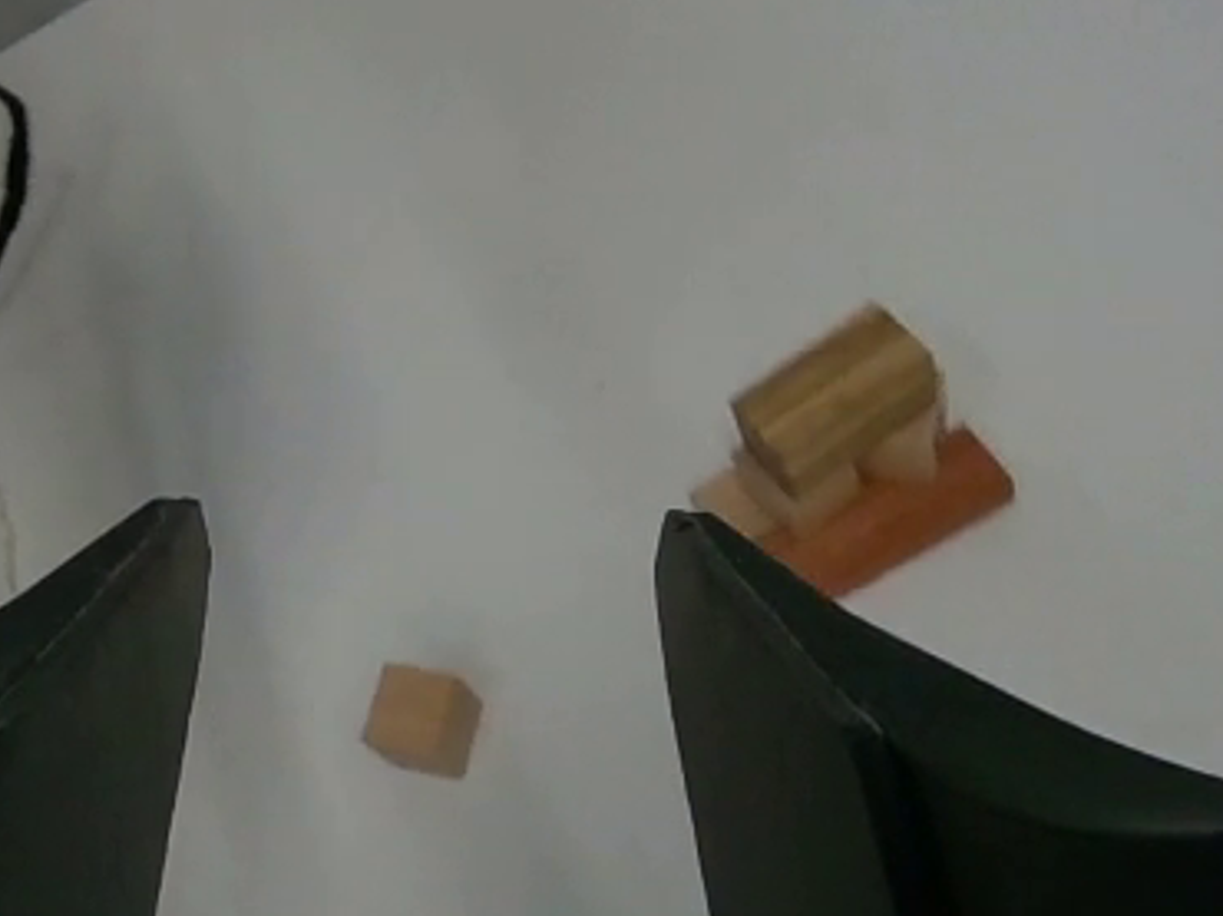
- Any idea how wide the tan cube at (424, 715) is?
- 38 millimeters
- Give the depth of the tan cube at (424, 715) relative to the camera.
- 453 millimeters
